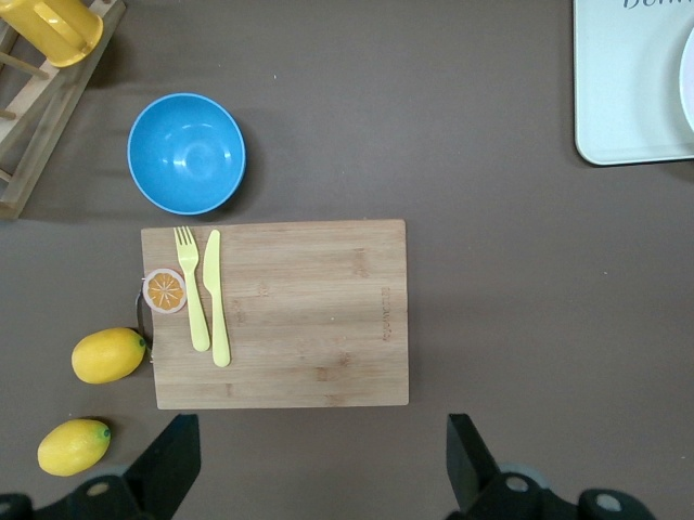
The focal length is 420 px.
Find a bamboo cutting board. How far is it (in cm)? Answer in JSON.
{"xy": [315, 291], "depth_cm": 52.7}
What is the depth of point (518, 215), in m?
0.521
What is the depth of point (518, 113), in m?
0.507
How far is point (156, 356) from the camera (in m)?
0.544
